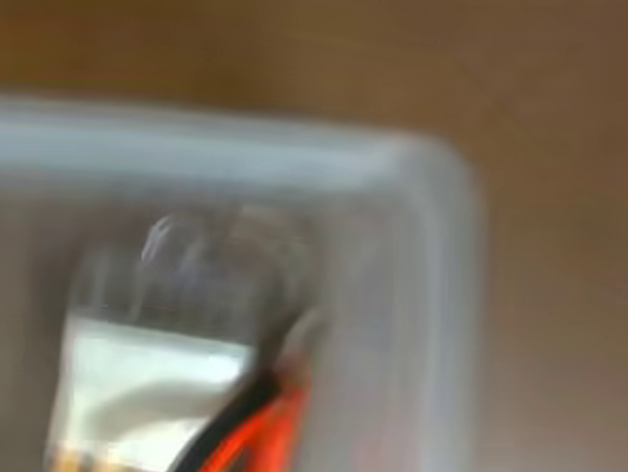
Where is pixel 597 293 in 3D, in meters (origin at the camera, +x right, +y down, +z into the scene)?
(0.115, 0.024, 0.313)

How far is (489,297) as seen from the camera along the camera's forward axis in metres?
0.303

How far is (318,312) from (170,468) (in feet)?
0.293

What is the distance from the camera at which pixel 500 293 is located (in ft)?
0.997

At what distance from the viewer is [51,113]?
0.855 feet

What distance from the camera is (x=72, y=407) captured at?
0.235 m

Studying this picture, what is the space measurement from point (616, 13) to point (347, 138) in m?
0.119

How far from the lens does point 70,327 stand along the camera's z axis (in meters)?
0.236

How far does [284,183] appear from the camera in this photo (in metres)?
0.282

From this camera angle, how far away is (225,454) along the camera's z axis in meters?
0.237

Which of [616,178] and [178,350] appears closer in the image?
[178,350]

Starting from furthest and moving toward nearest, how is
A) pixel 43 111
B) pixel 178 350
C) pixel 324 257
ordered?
pixel 324 257
pixel 43 111
pixel 178 350

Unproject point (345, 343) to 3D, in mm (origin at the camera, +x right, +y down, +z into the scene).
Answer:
(12, 45, 290)

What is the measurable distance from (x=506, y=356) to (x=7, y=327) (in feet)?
0.679

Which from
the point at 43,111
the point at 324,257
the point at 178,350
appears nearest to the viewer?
the point at 178,350

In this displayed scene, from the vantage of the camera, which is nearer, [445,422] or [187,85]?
[187,85]

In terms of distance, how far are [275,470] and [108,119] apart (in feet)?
0.508

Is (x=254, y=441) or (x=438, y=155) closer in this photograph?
(x=254, y=441)

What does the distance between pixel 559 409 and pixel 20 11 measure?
0.903 ft

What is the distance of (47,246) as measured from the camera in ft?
0.858

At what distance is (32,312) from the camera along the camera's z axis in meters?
0.261

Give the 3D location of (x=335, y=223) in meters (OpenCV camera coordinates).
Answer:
(0.007, -0.005, 0.288)

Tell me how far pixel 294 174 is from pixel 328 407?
0.097m
